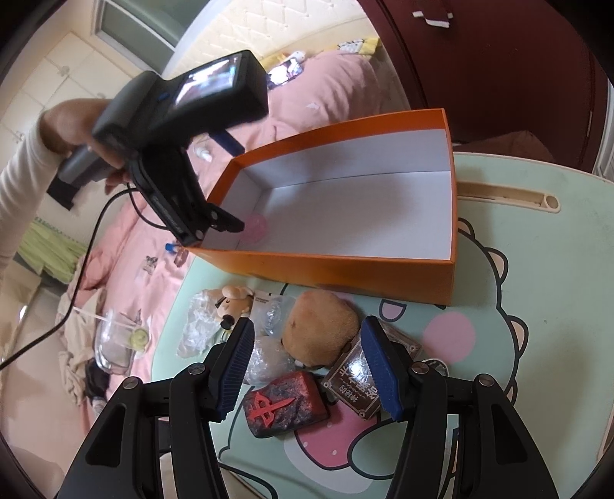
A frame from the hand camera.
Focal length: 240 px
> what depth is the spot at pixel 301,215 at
Somewhere near 0.250 m.
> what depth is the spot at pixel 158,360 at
Somewhere near 0.280 m.
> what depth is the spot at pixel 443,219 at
Somewhere near 0.163 m.
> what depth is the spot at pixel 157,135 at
Somewhere near 0.102 m.
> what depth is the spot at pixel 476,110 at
Somewhere near 0.550 m.
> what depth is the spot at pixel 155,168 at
Somewhere near 0.117 m.
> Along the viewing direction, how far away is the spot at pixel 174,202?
That's 0.132 m.
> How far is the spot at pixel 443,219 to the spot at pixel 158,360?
They're about 0.397 m apart.
